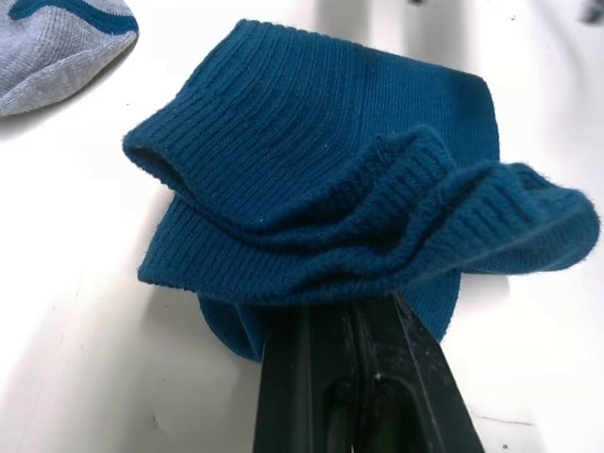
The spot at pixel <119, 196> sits 12.0 centimeters from the camera.
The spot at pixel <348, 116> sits 10.1 centimeters from the camera.
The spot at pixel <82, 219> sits 11.6 centimeters from the camera.
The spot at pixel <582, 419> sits 10.1 centimeters from the camera.
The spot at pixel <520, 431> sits 9.8 centimeters from the camera.
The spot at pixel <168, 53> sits 15.0 centimeters from the camera.
